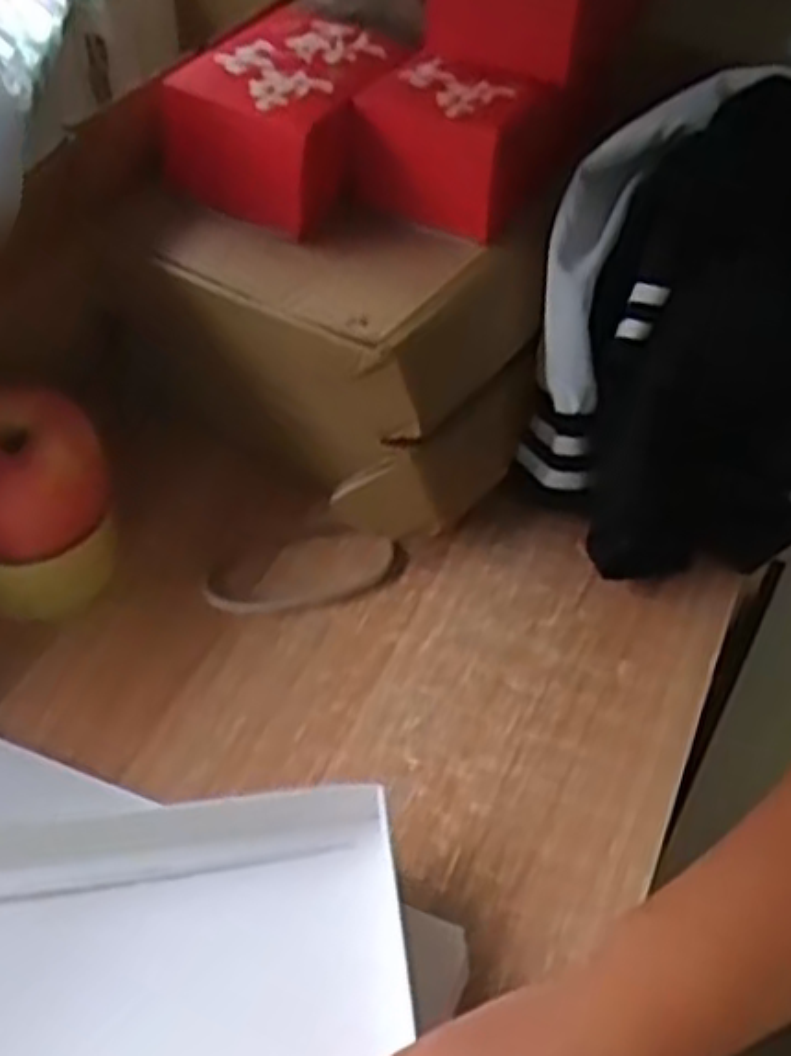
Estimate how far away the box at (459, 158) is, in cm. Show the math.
Endpoints: (353, 101), (554, 156)
Physical size ≈ 12.0 cm
Size in pixels = √((554 − 353)² + (156 − 101)²) = 208 px
Focal length ≈ 1150 px
Depth = focal length × physical size / size in pixels = 1150 × 12.0 / 208 = 66.3 cm
